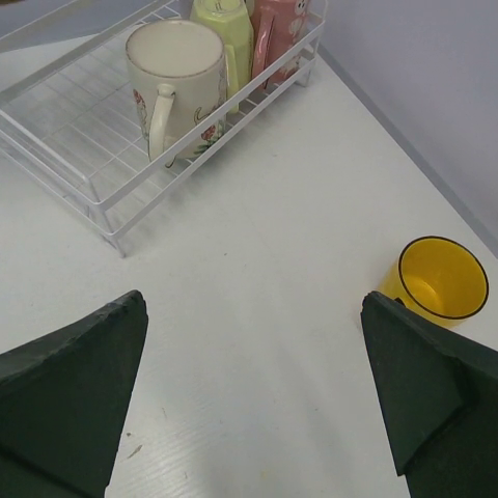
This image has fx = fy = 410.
### From the camera's view, which way would the cup have to be slid to move it toward the gripper, right or left?
right

### If this photo were turned upside down, which would then appear lower in it: the yellow mug at x=438, y=279 or the pink mug at x=279, y=20?
the pink mug

### Seen from the camera, does reaching the cup from its right put the hand between the pink mug at x=279, y=20 and the cup?
yes

### From the camera's view, can you rule out the pink mug at x=279, y=20 being to the right of the yellow mug at x=438, y=279?
yes

### If this image were spun half a turn, would the gripper appear left of the yellow mug at x=438, y=279?
no

### If a level laser beam moves downward across the image from its top, which of the cup or the yellow mug at x=438, y=279 does it cross first?
the cup

